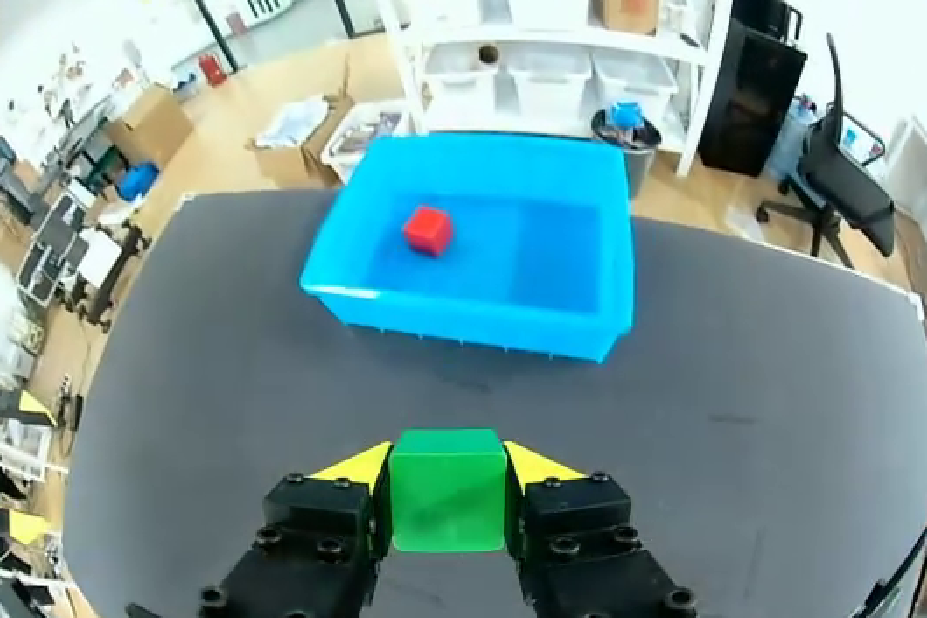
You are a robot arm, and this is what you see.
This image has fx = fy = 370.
If someone denied that the red cube at (427, 230) is farther from the camera than the green cube at (446, 473), would they be right or wrong?
[1] right
[2] wrong
Answer: [2]
Suppose a cable pulls the green cube at (446, 473) and the red cube at (427, 230) toward the lens at the same speed. Does the green cube at (446, 473) arrive first?
[1] no
[2] yes
Answer: [2]
